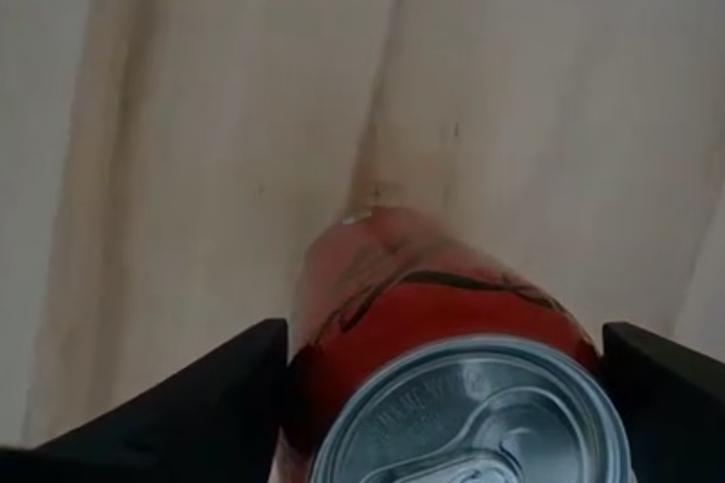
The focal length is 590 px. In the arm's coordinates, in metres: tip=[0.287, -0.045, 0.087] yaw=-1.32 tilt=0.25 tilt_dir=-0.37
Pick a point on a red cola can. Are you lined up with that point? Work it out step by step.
Red cola can: at (444, 399)
Spot straight below the gripper: (458, 352)
Gap right in the image ~ -0.008 m
Gap up in the image ~ 0.001 m
Image right, in the arm's axes = (cos(yaw), sin(yaw)) = (cos(-1.32), sin(-1.32)) = (0.248, -0.969)
Image up, in the arm's axes = (-sin(yaw), cos(yaw)) = (0.969, 0.248)
Move = gap right * image right + gap up * image up = -0.008 * (0.248, -0.969) + 0.001 * (0.969, 0.248) = (-0.001, 0.008) m
New position = tip + move = (0.287, -0.045) + (-0.001, 0.008) = (0.286, -0.037) m
Distance to move = sqrt((-0.001)**2 + 0.008**2) = 0.008 m
Lined up (within 0.02 m)? 0.008 < 0.02, so yes
